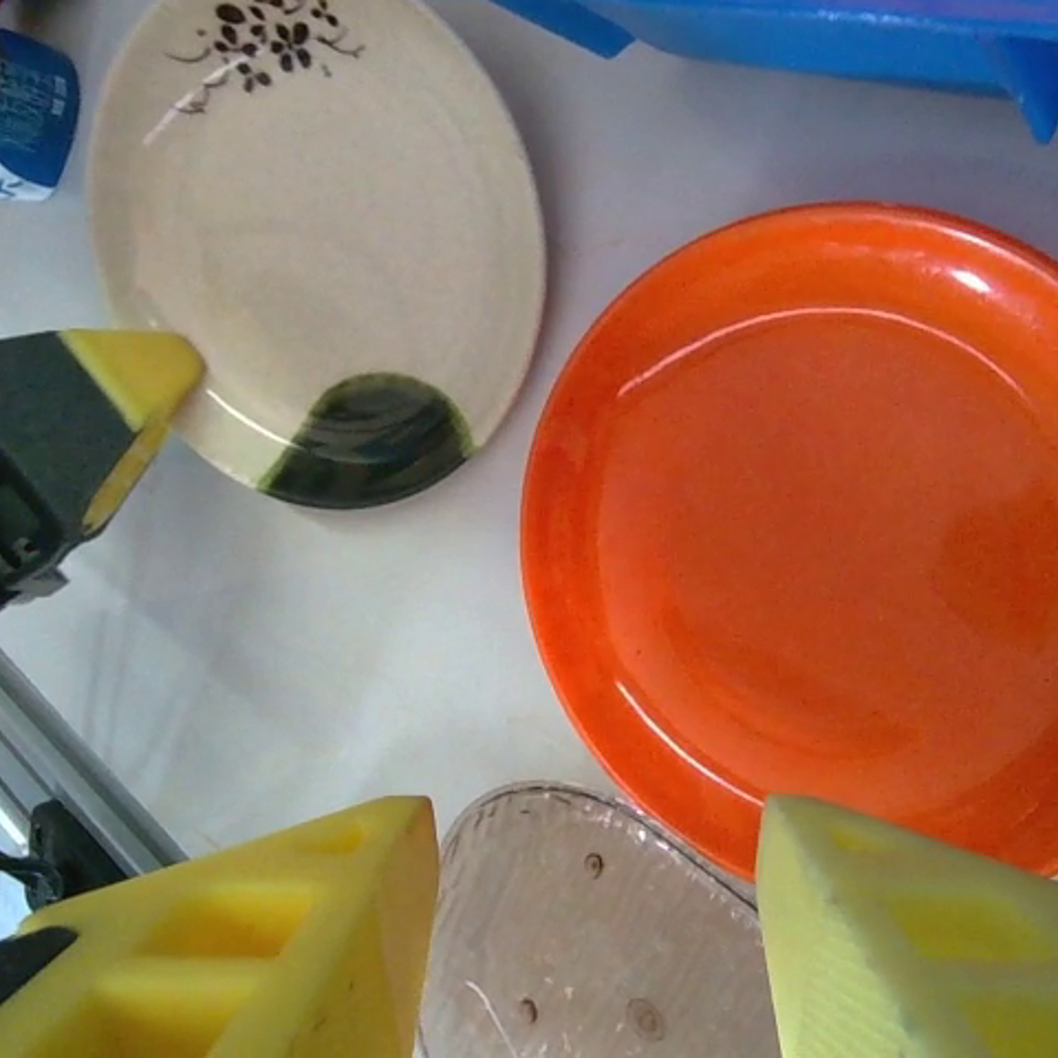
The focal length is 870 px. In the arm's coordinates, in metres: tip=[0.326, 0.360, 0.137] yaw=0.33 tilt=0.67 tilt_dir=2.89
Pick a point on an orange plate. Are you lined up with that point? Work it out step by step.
Orange plate: pixel (878, 532)
Going straight down, the gripper lands at: (884, 636)
Offset right in the picture ≈ -0.002 m
Offset up in the picture ≈ 0.023 m
Picture right, in the arm's axes = (cos(yaw), sin(yaw)) = (cos(0.33), sin(0.33)) = (0.946, 0.324)
Picture up, in the arm's axes = (-sin(yaw), cos(yaw)) = (-0.324, 0.946)
Move = offset right * picture right + offset up * picture up = -0.002 * (0.946, 0.324) + 0.023 * (-0.324, 0.946) = (-0.009, 0.021) m
New position = tip + move = (0.326, 0.360) + (-0.009, 0.021) = (0.317, 0.381) m
Distance to move = sqrt((-0.009)^2 + 0.021^2) = 0.023 m
Lined up (within 0.02 m)? 0.023 >= 0.02, so no
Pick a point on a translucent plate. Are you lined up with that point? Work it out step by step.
Translucent plate: pixel (571, 937)
Going straight down, the gripper lands at: (884, 636)
Offset right in the picture ≈ -0.085 m
Offset up in the picture ≈ -0.102 m
Picture right, in the arm's axes = (cos(yaw), sin(yaw)) = (cos(0.33), sin(0.33)) = (0.946, 0.324)
Picture up, in the arm's axes = (-sin(yaw), cos(yaw)) = (-0.324, 0.946)
Move = offset right * picture right + offset up * picture up = -0.085 * (0.946, 0.324) + (-0.102) * (-0.324, 0.946) = (-0.047, -0.124) m
New position = tip + move = (0.326, 0.360) + (-0.047, -0.124) = (0.279, 0.236) m
Distance to move = sqrt((-0.047)^2 + (-0.124)^2) = 0.133 m
Lined up (within 0.02 m)? 0.133 >= 0.02, so no
